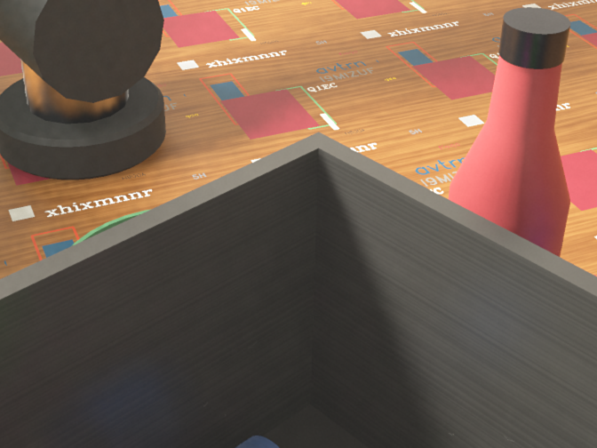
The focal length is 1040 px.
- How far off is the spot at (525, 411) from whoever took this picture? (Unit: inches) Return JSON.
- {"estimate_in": 17.9}
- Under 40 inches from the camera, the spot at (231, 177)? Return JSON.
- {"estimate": true}
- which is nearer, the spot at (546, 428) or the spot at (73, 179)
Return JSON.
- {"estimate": "spot at (546, 428)"}
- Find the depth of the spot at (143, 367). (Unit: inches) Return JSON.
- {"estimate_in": 18.4}
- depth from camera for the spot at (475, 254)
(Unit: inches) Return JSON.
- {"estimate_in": 17.3}
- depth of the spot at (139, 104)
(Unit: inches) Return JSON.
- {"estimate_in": 31.9}
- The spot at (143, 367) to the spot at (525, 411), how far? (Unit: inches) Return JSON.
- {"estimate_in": 6.7}
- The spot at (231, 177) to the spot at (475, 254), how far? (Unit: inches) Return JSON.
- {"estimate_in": 4.5}
